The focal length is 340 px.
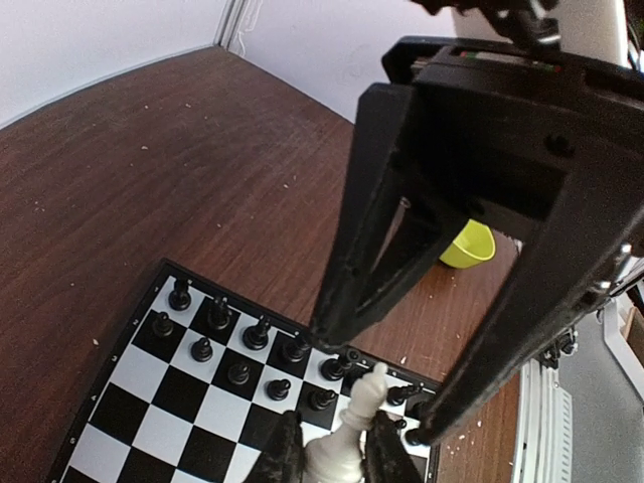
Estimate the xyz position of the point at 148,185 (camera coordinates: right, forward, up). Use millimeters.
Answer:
(-185, 305, 66)

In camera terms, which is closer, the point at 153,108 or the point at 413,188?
the point at 413,188

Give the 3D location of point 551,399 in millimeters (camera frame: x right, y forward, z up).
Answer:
(310, 376, -209)

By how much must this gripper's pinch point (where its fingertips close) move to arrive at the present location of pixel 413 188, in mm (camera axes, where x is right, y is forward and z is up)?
(23, 5, 72)

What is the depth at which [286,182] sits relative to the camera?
39.7 cm

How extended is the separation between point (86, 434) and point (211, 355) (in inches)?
4.18

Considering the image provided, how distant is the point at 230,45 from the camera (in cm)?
60.1

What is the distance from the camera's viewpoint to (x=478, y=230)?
463 millimetres

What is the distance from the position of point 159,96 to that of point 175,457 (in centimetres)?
43.2

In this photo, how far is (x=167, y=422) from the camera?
0.604 ft

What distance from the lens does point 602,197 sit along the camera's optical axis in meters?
0.050

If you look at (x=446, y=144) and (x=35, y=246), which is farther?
(x=35, y=246)

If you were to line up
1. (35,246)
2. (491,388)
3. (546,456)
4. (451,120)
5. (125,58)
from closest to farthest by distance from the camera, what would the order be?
(491,388) < (451,120) < (35,246) < (546,456) < (125,58)

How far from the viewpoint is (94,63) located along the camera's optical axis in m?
0.352

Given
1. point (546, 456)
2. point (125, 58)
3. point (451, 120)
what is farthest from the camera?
point (125, 58)

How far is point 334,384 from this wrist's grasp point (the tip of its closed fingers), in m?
0.169

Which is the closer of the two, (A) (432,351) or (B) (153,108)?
(A) (432,351)

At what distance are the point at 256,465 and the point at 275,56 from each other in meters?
0.686

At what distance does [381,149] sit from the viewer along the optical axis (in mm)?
86

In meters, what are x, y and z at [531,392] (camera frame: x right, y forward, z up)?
(0.265, 0.369, -0.187)

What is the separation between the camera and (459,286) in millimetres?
428

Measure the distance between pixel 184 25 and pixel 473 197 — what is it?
1.992 ft

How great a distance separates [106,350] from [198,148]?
0.254 metres

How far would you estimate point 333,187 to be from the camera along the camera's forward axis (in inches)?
16.97

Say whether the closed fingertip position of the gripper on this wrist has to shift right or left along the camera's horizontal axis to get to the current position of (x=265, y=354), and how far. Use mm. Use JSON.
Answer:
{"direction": "left", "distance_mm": 51}

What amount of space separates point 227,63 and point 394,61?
544mm

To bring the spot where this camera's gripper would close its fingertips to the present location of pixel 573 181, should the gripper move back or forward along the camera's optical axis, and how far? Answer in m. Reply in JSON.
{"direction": "back", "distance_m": 0.039}
